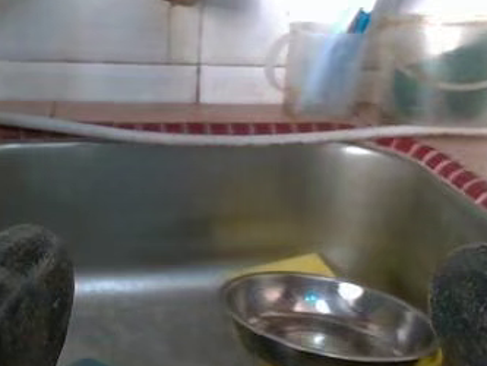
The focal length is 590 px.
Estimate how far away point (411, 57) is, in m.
0.48
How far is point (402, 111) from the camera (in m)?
0.51
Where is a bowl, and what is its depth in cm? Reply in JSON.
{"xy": [326, 328], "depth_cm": 42.7}
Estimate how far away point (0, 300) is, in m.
0.07
